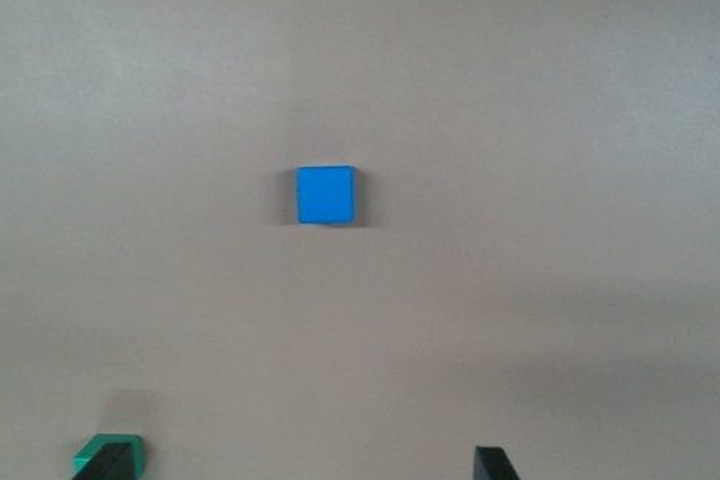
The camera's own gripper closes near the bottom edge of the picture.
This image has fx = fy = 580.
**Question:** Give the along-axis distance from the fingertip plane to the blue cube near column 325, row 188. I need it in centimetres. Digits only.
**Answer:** 36.3

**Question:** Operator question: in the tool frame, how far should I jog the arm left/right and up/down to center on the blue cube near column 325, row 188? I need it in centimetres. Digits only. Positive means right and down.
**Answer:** -0.6, -7.4

